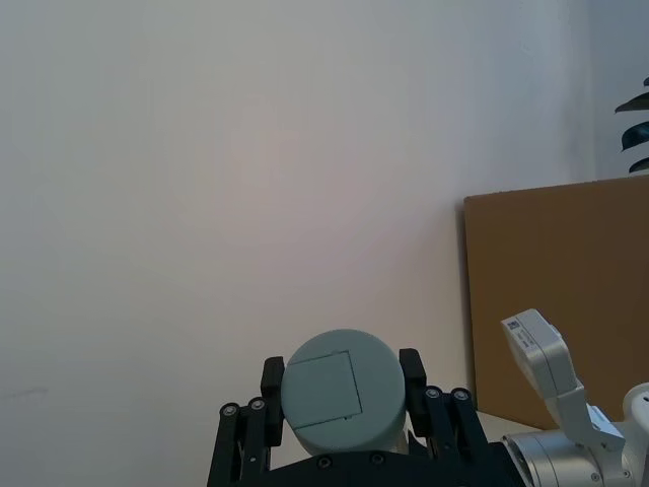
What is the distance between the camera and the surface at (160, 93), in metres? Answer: Its depth is about 0.481 metres.
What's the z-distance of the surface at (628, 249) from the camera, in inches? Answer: I'd say 28.2 inches.
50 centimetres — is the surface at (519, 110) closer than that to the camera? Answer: nope
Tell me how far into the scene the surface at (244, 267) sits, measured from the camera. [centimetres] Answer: 55.8 centimetres or so.
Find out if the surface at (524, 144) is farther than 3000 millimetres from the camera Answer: nope
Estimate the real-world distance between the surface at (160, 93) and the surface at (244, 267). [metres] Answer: Looks like 0.245 metres.
